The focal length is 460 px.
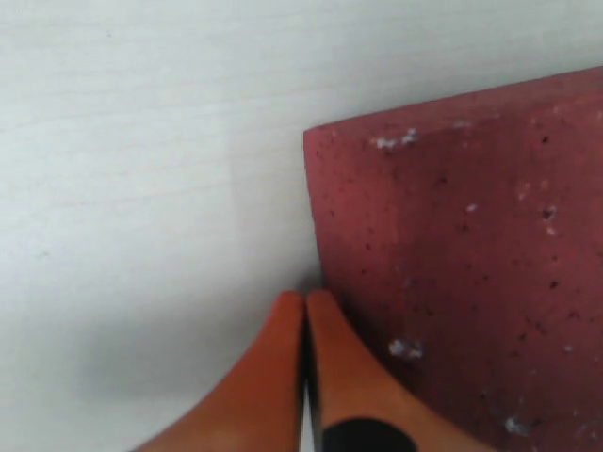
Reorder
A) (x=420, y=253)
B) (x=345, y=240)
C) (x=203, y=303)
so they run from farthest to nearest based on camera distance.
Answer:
1. (x=203, y=303)
2. (x=345, y=240)
3. (x=420, y=253)

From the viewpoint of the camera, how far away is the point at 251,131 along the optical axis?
0.124m

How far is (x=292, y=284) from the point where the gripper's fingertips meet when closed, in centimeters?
1.5

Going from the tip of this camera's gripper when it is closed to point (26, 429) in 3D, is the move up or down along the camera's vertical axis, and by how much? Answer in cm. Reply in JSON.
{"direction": "down", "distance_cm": 2.5}

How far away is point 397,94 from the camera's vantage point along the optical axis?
0.130 metres

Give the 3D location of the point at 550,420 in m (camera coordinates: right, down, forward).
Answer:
(0.052, 0.045, 0.097)

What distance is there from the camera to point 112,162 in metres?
0.117

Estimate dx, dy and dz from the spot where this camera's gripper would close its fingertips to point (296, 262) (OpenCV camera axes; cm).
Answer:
(-0.3, -1.6, 1.0)

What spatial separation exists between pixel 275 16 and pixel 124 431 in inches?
4.62

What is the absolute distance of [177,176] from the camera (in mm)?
122

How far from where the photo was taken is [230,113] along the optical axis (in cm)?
12.3

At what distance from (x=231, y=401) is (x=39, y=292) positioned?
71mm

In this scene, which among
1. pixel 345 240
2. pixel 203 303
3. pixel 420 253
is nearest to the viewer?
pixel 420 253

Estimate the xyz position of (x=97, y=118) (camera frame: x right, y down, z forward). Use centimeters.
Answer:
(-5.0, -2.1, 11.4)

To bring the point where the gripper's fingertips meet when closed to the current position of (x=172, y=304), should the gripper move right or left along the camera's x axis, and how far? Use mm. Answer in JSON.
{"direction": "left", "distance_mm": 36}

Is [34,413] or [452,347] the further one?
[34,413]

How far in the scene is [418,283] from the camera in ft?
0.281

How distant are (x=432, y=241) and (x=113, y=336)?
86mm

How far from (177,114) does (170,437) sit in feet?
0.265

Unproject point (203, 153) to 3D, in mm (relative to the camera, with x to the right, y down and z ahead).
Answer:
(-26, -14, 122)

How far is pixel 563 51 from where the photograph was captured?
5.55 inches

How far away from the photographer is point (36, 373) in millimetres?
117

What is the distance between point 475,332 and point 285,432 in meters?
0.045

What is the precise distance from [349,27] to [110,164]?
0.072m

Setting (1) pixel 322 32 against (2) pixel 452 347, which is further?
(1) pixel 322 32

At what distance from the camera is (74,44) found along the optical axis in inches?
4.35
